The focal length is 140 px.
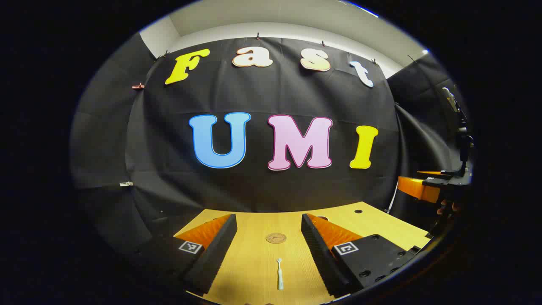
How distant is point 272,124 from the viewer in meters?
0.67

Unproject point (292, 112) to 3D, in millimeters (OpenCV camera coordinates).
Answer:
(115, -257, 674)

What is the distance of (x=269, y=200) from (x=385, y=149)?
35.16 inches

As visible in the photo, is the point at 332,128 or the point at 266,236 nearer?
the point at 266,236

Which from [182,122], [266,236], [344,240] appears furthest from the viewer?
[182,122]

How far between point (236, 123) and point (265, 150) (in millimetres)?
216

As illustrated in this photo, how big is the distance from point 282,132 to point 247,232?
0.58 m

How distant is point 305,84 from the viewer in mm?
677

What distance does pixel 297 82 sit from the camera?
0.67 m

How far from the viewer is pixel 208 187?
689mm

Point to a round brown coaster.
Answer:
[276, 238]

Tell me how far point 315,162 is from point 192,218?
832 millimetres

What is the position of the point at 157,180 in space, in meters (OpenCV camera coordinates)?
(-0.645, 0.163, 0.561)

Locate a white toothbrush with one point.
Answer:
[280, 274]

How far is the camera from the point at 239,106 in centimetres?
65.0

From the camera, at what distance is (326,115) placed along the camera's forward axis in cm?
68.6

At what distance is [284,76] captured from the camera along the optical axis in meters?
0.67

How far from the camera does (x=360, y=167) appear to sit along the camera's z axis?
0.71 metres

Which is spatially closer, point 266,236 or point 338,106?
point 266,236

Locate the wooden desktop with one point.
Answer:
(253, 262)
